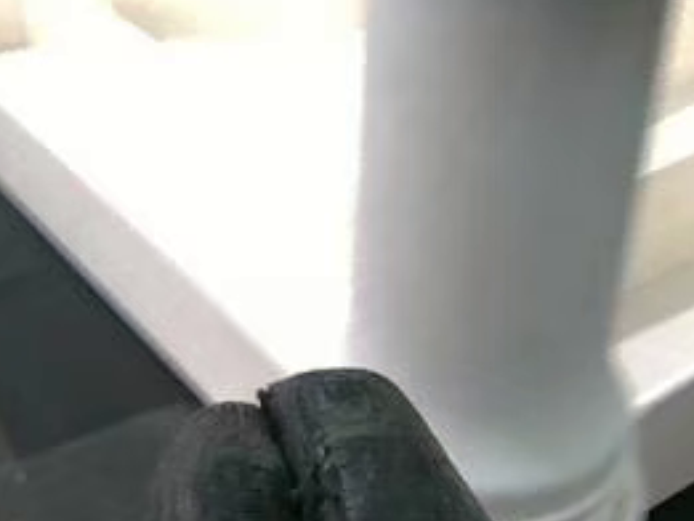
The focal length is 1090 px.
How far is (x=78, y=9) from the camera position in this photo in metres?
0.357

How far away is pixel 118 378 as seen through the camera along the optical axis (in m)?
0.249

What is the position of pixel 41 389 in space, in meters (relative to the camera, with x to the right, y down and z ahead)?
(-0.071, 0.030, 0.245)

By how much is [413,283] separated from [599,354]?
0.098 feet

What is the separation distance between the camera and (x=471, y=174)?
0.429 ft

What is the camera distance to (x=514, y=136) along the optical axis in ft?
0.417

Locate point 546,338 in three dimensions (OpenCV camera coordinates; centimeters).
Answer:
(2.6, 1.1, 14.5)

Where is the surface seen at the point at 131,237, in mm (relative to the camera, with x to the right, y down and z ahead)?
(-49, -5, 242)

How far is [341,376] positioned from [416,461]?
14 millimetres

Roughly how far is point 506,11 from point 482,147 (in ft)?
0.054

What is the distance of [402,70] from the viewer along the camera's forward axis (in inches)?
5.06

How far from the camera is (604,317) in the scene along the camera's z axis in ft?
0.492

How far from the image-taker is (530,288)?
0.140 m

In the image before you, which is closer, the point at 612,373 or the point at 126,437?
the point at 612,373

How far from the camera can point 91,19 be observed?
352 millimetres

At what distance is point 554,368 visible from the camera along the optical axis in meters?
0.149

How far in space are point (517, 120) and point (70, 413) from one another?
14.7 centimetres

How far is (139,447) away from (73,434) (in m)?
0.016

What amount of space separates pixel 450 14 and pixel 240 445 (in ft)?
0.198

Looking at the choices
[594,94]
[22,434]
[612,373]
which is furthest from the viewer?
[22,434]

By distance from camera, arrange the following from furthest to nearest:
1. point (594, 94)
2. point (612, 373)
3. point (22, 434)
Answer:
point (22, 434), point (612, 373), point (594, 94)

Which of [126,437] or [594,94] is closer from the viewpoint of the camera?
[594,94]
